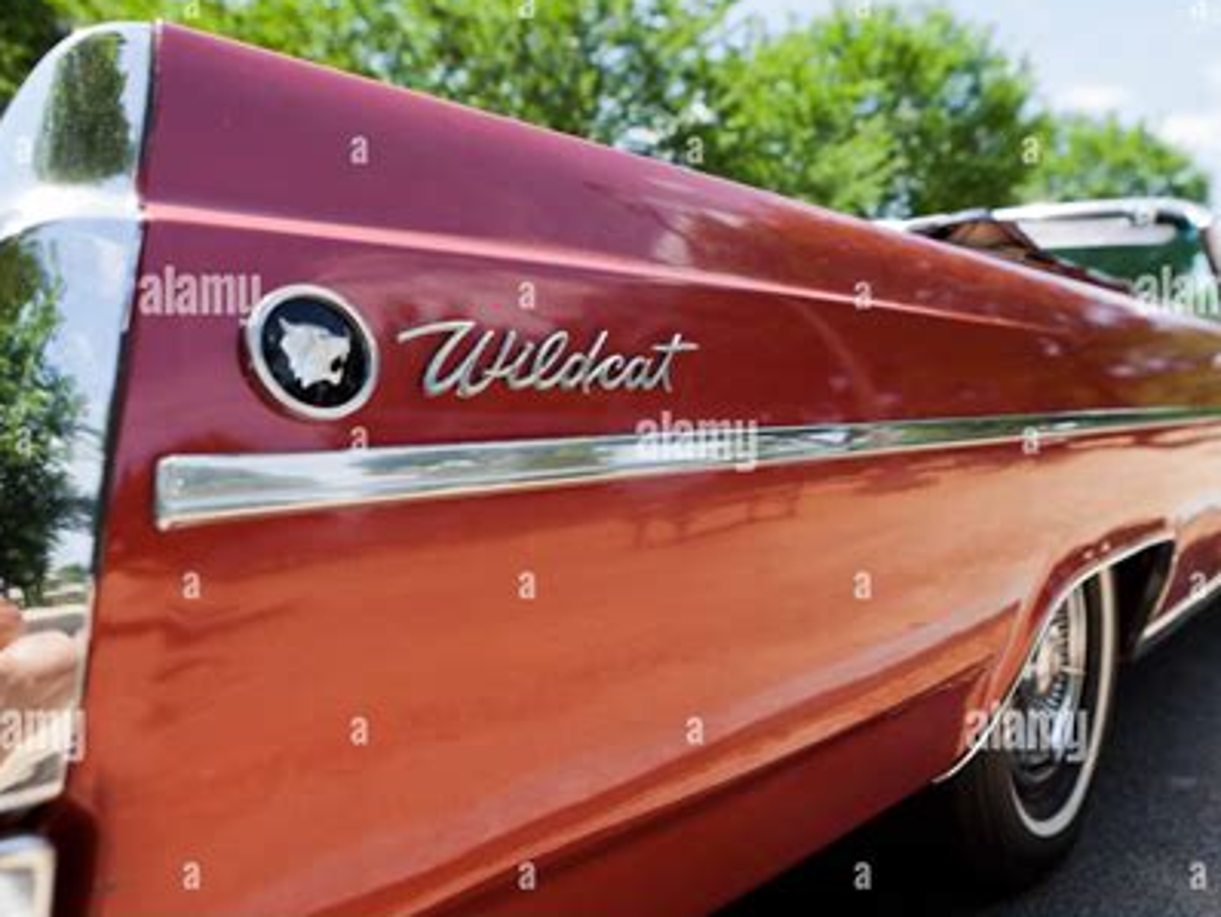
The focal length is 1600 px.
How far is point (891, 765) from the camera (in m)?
2.240
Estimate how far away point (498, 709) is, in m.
1.672
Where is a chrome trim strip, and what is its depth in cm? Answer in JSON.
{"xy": [578, 464], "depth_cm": 172.4}
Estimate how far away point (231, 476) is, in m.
1.516
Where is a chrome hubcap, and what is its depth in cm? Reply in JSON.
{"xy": [1053, 691], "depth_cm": 297.4}
